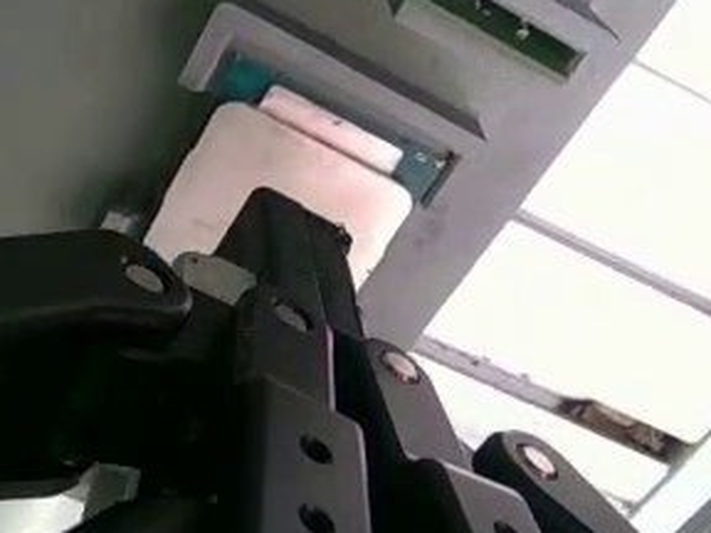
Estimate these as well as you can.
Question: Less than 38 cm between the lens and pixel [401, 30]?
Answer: Yes.

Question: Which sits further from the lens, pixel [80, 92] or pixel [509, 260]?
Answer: pixel [509, 260]

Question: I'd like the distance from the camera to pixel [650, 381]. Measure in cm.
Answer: 24.1

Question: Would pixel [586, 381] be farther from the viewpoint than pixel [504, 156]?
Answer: Yes.

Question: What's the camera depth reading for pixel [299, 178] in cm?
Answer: 18.7

